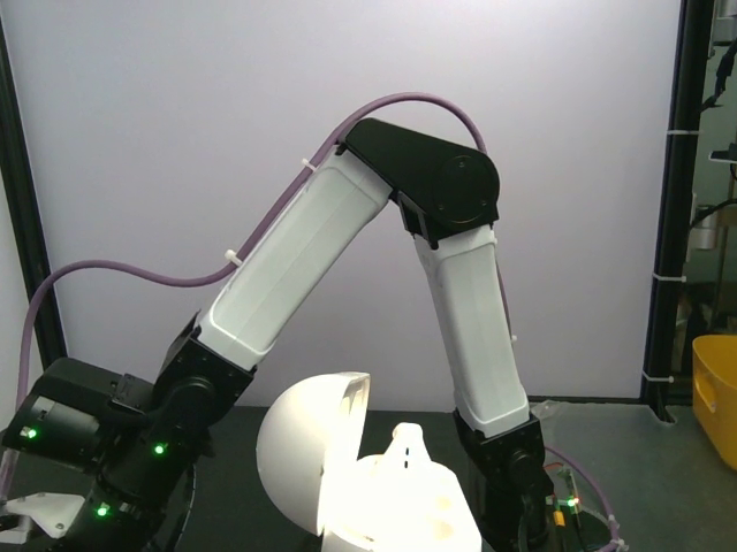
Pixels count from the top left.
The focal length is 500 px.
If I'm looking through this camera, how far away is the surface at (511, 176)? roughly 73.5 cm
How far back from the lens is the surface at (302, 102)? roughly 75.4 cm
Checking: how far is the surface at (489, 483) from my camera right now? roughly 48.2 cm
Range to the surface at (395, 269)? roughly 78.9 cm
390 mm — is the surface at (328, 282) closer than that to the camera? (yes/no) no
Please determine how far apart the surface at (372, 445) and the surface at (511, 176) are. roughly 44.0 cm
